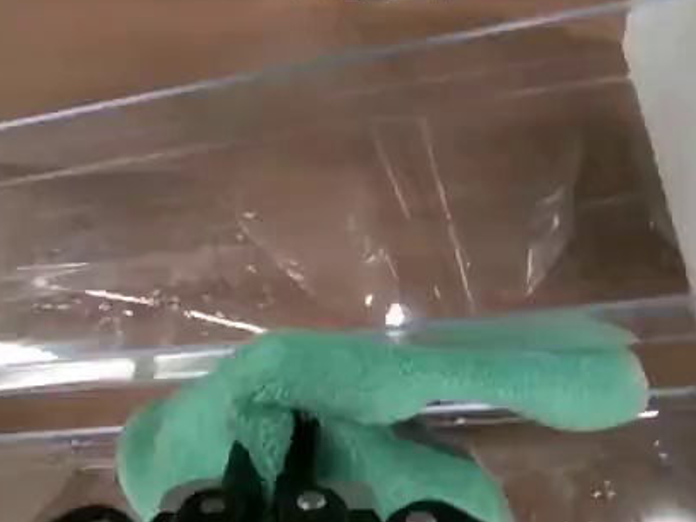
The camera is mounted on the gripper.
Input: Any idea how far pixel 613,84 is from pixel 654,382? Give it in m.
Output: 0.130 meters
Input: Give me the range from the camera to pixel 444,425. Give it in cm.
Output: 25.8 centimeters
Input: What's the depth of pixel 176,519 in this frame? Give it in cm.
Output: 10.7 centimeters
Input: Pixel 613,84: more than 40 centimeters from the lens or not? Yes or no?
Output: No
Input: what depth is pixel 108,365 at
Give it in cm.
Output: 30.0 centimeters
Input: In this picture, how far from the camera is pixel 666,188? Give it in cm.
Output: 26.8 centimeters
